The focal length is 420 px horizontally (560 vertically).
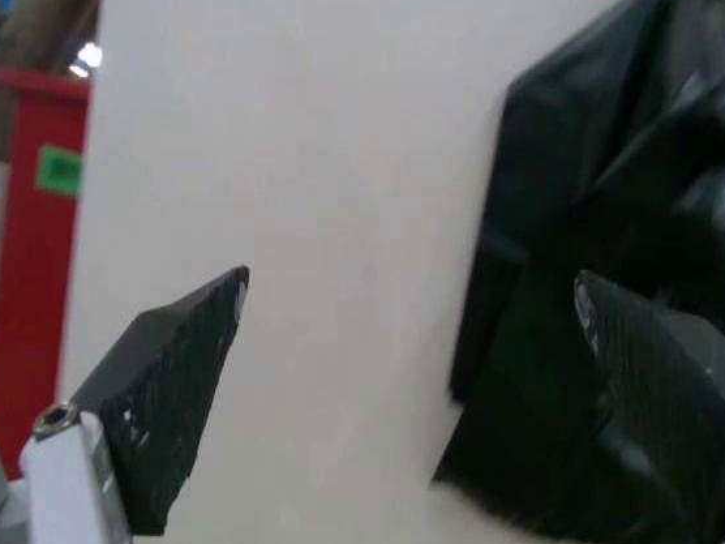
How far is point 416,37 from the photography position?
15.84 inches

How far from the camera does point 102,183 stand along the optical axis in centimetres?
40.4

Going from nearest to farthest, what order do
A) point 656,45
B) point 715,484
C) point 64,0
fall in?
point 715,484, point 656,45, point 64,0

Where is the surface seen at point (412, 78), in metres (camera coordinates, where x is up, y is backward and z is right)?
(0.138, -0.405, 0.049)

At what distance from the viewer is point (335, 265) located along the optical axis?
0.416 m

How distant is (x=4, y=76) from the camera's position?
1.787 ft

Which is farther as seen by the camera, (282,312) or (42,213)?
(42,213)

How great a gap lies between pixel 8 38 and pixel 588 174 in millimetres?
882

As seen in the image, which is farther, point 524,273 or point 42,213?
point 42,213

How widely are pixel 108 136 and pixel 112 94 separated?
0.029m

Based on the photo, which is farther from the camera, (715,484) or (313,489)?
(313,489)

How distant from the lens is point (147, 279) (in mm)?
410

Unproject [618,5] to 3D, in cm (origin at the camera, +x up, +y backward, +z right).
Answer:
(18.9, -39.3, 24.4)

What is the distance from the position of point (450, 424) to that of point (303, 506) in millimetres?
163

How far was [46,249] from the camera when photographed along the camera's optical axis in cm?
55.8

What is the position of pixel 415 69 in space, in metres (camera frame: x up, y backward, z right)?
(0.145, -0.404, 0.051)

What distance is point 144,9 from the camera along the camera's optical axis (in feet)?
1.287

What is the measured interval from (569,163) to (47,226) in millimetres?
626

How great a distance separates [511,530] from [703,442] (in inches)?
16.29

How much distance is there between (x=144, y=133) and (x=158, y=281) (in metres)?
0.104

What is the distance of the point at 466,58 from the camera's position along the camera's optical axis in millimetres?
405

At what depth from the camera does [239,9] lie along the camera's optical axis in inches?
15.56

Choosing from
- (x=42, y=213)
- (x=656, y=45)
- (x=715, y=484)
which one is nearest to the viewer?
(x=715, y=484)
